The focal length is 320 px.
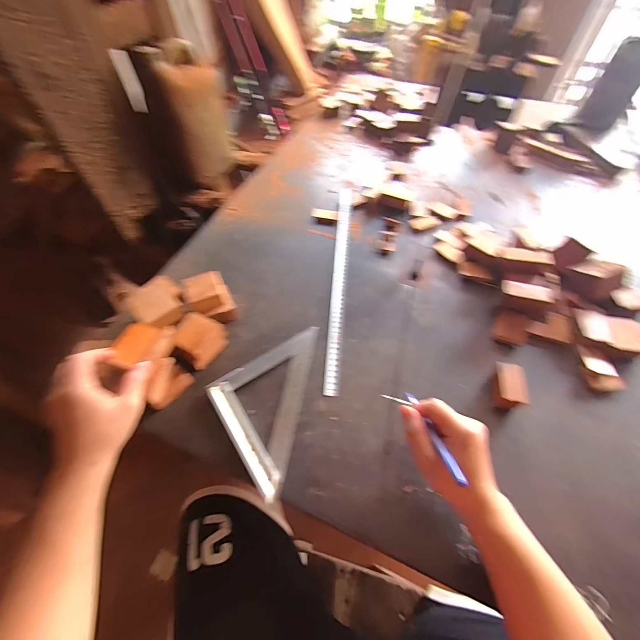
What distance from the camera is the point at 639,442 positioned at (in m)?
0.419

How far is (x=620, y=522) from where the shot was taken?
37.5cm

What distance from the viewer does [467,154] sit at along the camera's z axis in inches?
33.91

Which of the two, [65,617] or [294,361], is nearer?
[65,617]

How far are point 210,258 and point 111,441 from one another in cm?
37.7

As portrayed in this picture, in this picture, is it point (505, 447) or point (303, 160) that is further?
point (303, 160)

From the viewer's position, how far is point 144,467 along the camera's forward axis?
3.662ft

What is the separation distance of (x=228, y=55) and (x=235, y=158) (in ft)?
3.979

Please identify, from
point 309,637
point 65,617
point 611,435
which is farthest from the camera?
point 309,637

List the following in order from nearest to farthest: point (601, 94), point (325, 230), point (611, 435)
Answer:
point (611, 435) < point (325, 230) < point (601, 94)

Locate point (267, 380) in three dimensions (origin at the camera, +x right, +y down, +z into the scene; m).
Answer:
(-0.081, 0.093, 0.486)

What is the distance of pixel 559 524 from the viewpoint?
379 mm

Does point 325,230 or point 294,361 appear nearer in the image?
point 294,361

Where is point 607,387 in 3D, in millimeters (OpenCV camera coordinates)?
(415, 97, 455)

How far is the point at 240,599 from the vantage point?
50.4 cm

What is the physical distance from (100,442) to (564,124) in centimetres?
124.4

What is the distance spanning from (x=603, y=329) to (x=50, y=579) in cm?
74.5

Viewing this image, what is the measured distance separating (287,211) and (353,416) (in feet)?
1.567

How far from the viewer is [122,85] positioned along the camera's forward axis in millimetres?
679

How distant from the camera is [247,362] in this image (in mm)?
493

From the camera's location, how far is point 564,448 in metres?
0.420

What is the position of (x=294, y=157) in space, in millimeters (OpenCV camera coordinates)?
(-71, -448, 869)

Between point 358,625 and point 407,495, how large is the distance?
1.052ft
